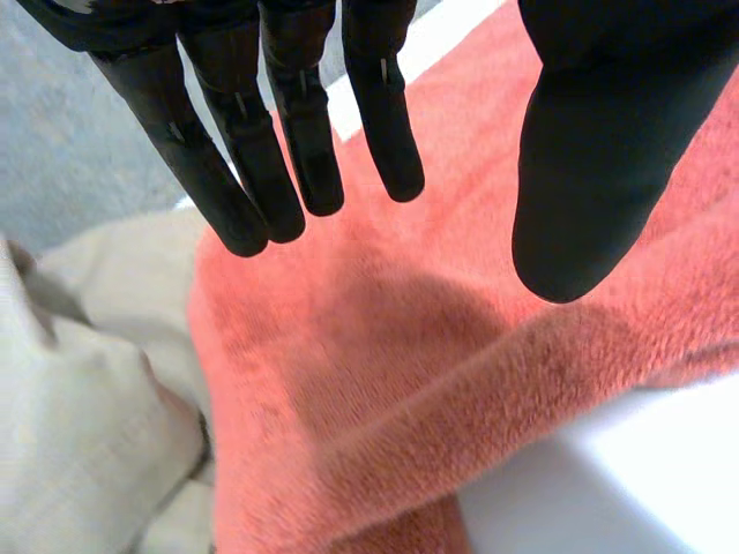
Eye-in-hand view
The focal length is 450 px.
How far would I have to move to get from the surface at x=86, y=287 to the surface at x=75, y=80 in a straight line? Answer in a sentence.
Going straight from the surface at x=86, y=287 to the surface at x=75, y=80 covers 14.6 inches.
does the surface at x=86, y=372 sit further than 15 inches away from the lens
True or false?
false
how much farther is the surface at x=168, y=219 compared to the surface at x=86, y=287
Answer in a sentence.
The distance from the camera to the surface at x=168, y=219 exceeds that to the surface at x=86, y=287 by 2.3 inches.
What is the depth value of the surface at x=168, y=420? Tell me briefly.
The surface at x=168, y=420 sits 7.1 inches from the camera.
